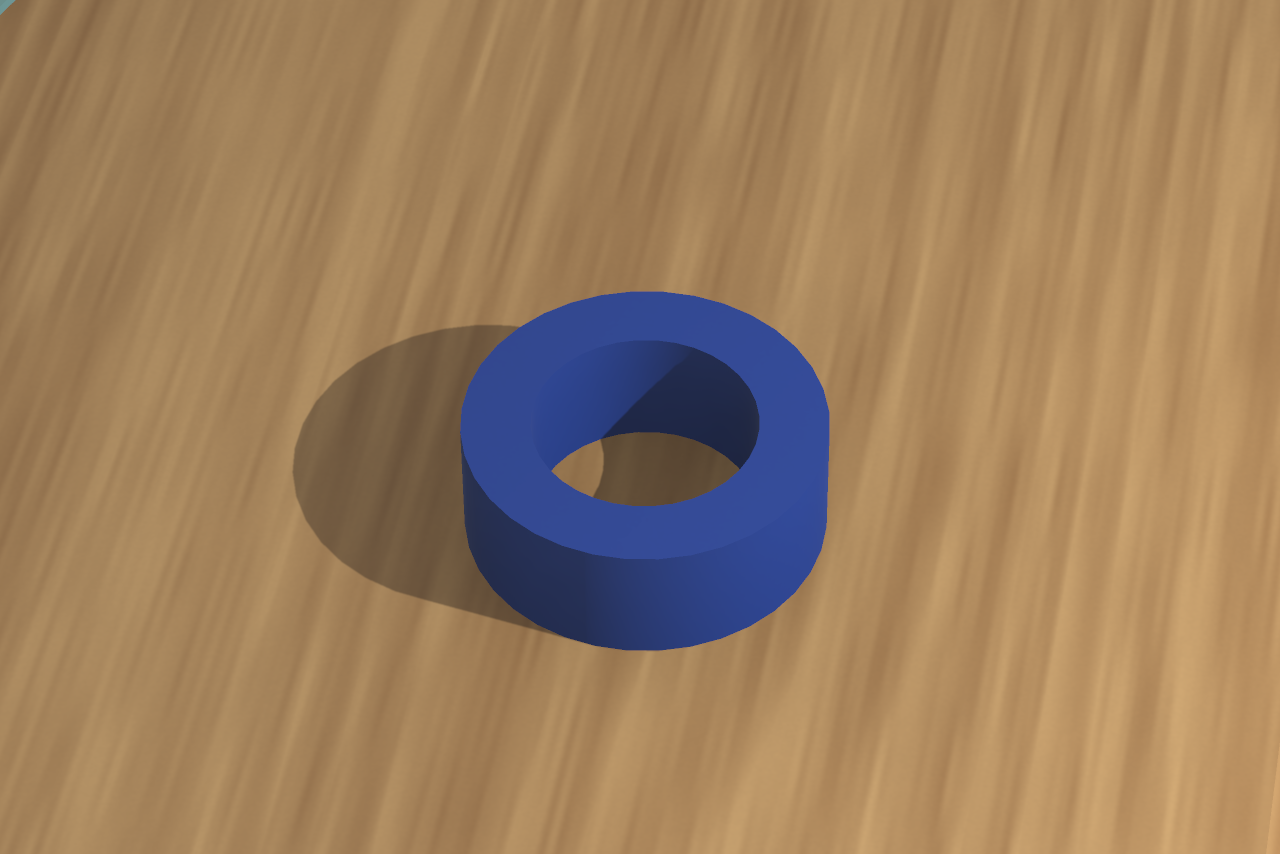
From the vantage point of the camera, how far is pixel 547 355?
0.676m

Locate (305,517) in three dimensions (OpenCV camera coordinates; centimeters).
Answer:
(-4.8, 1.3, 68.1)

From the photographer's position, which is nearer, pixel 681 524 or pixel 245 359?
pixel 681 524

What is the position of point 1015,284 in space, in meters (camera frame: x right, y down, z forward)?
(0.056, -0.021, 0.712)

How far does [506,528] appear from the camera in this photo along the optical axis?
2.156 ft

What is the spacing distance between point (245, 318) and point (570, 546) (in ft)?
0.269

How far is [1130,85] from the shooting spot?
742mm

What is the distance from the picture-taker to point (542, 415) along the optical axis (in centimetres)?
67.6

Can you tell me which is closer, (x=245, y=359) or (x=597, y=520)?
(x=597, y=520)

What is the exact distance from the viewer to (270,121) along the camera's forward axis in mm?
738

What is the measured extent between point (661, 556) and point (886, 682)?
3.7cm

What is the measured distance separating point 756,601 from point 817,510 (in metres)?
0.016

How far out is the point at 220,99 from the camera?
2.431 ft

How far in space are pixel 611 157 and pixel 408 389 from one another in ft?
0.188

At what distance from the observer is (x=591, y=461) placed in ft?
2.256

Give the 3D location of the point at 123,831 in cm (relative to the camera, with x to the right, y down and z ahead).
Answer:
(-6.9, 5.4, 64.2)

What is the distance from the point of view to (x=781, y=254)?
28.22 inches

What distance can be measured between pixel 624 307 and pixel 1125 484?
7.6 cm

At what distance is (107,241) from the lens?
2.361 ft

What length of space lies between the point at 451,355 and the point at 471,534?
4.0cm
